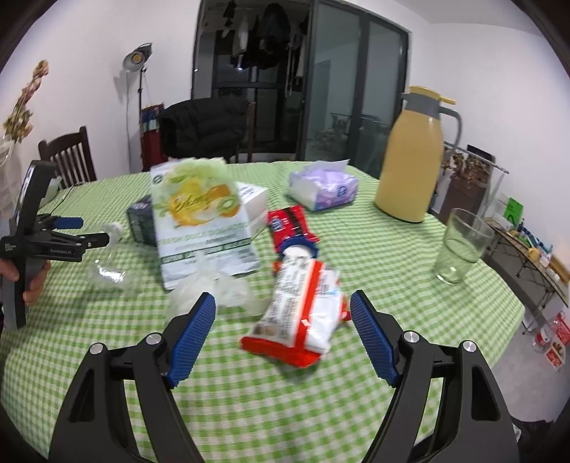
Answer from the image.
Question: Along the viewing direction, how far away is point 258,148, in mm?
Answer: about 3499 mm

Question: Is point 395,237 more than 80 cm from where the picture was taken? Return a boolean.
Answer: false

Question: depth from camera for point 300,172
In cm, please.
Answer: about 44.3 cm

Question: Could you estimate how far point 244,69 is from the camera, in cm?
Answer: about 269.7 cm

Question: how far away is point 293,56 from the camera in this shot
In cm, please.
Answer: about 234.1 cm

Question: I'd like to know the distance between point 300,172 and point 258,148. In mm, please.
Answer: about 3375 mm

